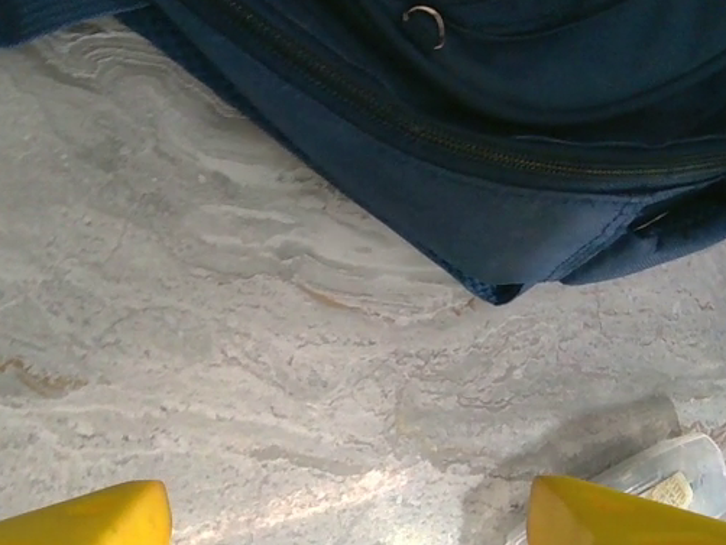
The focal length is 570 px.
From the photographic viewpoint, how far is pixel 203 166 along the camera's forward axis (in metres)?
0.185

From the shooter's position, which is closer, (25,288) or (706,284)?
(25,288)

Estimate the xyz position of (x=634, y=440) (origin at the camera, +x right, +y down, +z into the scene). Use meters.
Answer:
(0.130, 0.080, 0.272)

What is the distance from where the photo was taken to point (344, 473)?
202mm

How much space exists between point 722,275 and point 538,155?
0.703 ft

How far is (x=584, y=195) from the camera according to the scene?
0.163 meters

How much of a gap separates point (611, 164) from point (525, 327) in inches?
3.91

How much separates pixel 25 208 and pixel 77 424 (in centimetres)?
6.5

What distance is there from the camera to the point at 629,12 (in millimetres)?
176

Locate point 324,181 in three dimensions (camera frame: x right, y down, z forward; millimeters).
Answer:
(-14, -32, 204)

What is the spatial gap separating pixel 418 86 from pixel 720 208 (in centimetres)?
12.0

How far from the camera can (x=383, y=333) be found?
213mm

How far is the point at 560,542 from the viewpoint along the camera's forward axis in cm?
8.0

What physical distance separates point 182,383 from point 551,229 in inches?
4.89

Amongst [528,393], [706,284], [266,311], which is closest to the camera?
[266,311]

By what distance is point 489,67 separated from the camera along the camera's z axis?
16.7cm

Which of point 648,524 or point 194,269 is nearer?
point 648,524

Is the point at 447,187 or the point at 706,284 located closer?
the point at 447,187

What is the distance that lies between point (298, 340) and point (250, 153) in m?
0.066

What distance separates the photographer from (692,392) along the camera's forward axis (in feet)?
0.965

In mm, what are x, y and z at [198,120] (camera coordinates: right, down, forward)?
(-54, -49, 185)

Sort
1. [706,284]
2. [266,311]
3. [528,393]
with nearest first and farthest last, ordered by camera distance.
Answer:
[266,311] → [528,393] → [706,284]

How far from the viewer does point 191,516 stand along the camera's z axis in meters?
0.177
